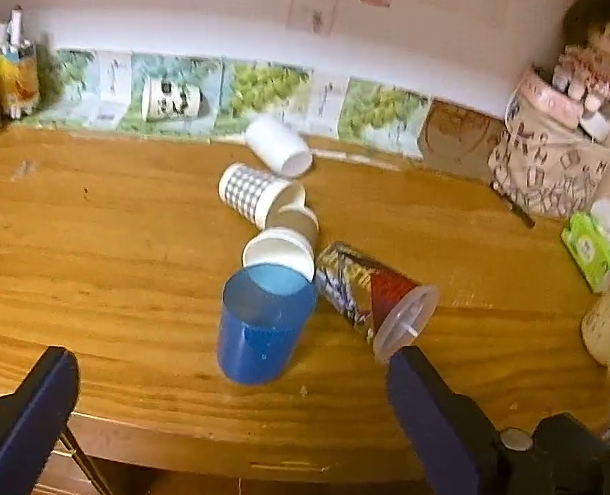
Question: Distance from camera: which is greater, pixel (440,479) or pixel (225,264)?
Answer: Measured from the camera, the farther of pixel (440,479) and pixel (225,264) is pixel (225,264).

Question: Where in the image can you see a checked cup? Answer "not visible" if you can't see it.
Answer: (255,192)

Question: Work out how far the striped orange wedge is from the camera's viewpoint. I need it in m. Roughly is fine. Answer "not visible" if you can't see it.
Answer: not visible

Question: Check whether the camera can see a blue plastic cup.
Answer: yep

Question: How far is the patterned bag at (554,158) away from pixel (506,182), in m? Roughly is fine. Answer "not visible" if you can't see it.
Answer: Straight-line distance, the patterned bag at (554,158) to pixel (506,182): 0.11 meters.

